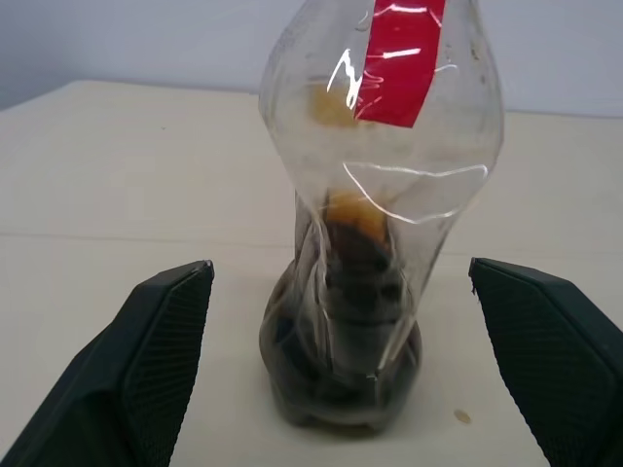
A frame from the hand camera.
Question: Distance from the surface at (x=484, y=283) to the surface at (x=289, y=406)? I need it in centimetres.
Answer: roughly 8.8 cm

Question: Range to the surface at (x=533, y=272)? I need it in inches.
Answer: roughly 3.3 in

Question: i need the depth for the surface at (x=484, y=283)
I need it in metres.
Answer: roughly 0.096 m

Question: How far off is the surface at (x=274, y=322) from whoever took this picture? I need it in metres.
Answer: roughly 0.134 m

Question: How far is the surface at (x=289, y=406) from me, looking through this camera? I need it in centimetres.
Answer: roughly 14.4 cm

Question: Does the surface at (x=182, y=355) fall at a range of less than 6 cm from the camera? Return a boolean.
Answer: false

